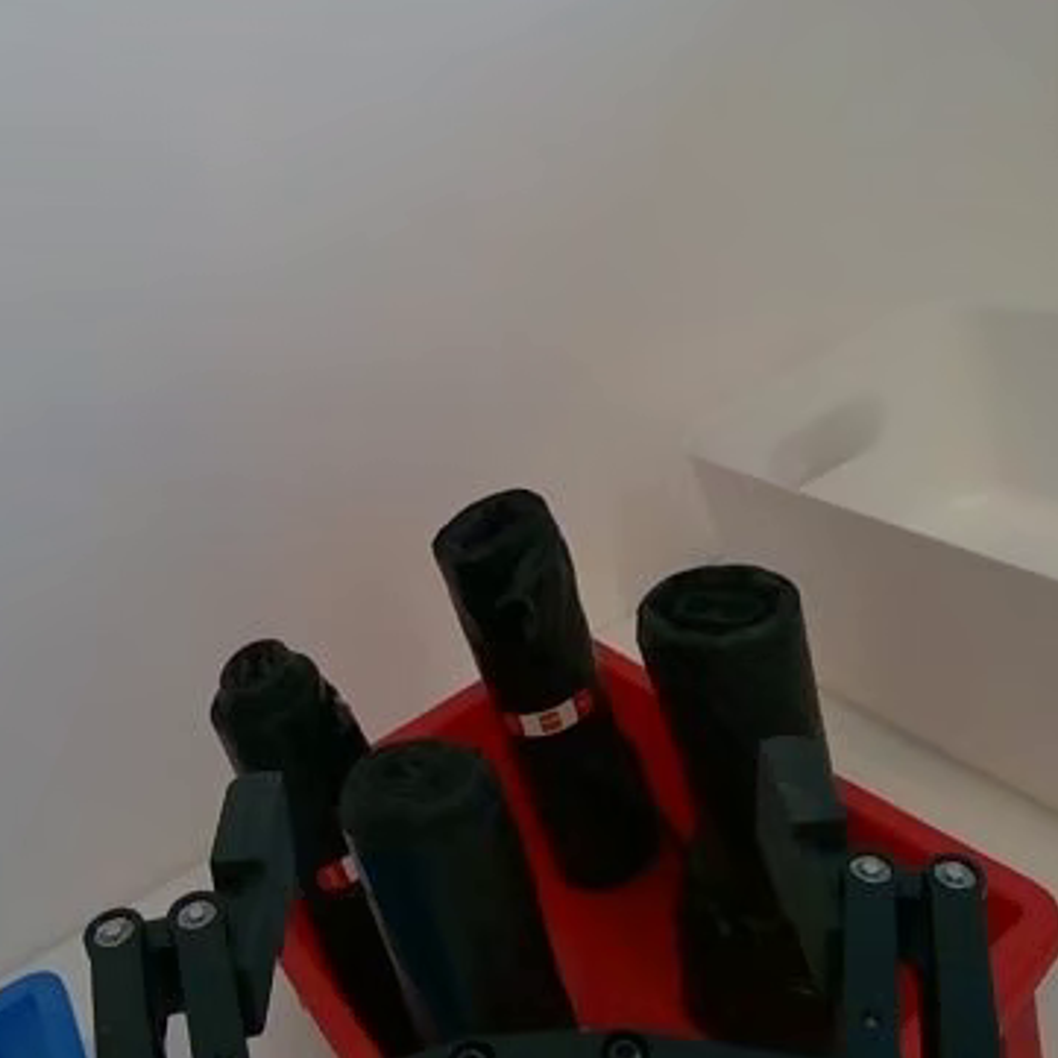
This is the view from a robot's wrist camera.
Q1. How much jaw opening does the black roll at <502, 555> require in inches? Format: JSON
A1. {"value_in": 1.5}

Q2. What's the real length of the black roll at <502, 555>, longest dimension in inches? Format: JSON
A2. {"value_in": 6.2}

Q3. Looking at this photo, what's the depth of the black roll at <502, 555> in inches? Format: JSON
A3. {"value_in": 15.4}

